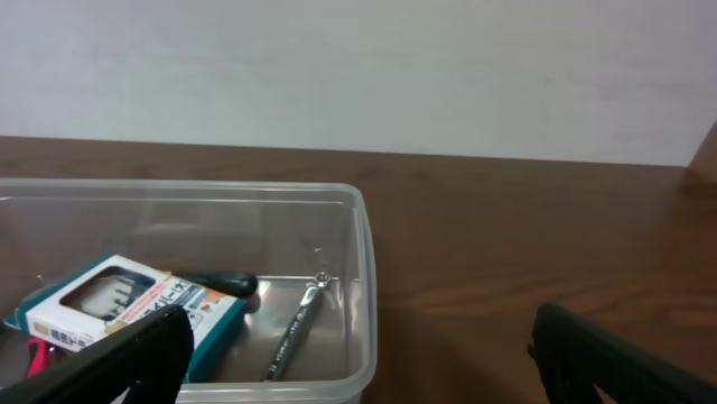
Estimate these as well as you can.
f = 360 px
I need to know which of the point at (385, 269) and the point at (165, 320) is farther from the camera. Answer in a sentence.
=> Looking at the point at (385, 269) and the point at (165, 320), the one further back is the point at (385, 269).
Okay, the point at (170, 201) versus the point at (639, 89): which one's closer to the camera? Answer in a sentence.
=> Comparing the point at (170, 201) and the point at (639, 89), the smaller distance from the camera belongs to the point at (170, 201).
what is distance of the point at (117, 358) to the camera
Tell me briefly.
=> From the lens, the point at (117, 358) is about 68mm away.
Guess how far the point at (193, 282) is from the lens. Answer in a sentence.
=> The z-distance from the camera to the point at (193, 282) is 318mm.
